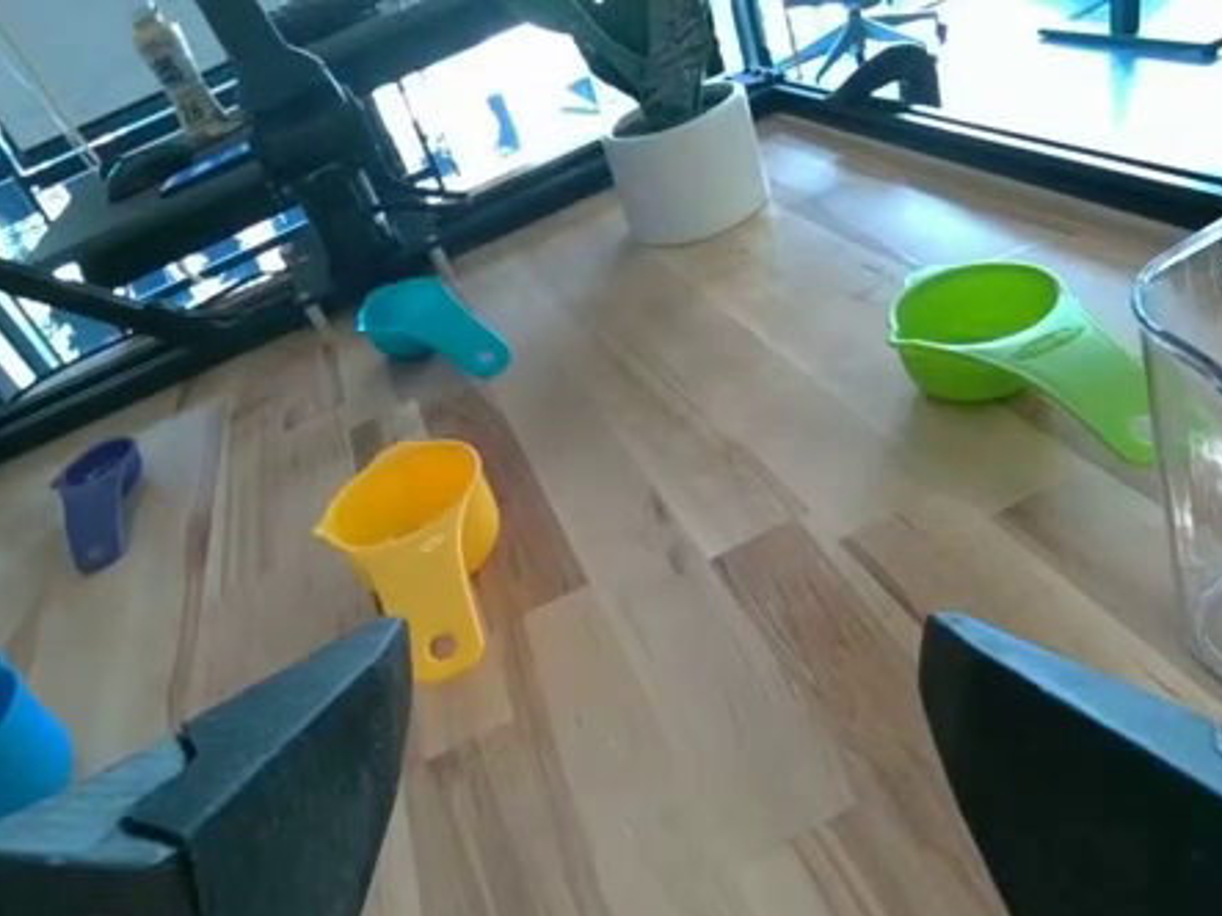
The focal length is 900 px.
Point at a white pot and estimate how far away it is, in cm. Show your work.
Pixel: (688, 169)
Edge pixels: (619, 190), (758, 143)
Apparent span = sqrt((758 - 619)^2 + (190 - 143)^2) = 147 px
Physical span: about 9.4 cm
Depth = focal length * physical span / apparent span = 900 * 9.4 / 147 = 57.6 cm
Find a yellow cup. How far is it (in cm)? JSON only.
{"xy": [412, 542], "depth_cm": 33.3}
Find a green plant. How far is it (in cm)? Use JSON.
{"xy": [644, 40], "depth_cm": 52.3}
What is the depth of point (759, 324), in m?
0.476
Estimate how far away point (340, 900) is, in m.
0.085
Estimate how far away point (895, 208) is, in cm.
53.1
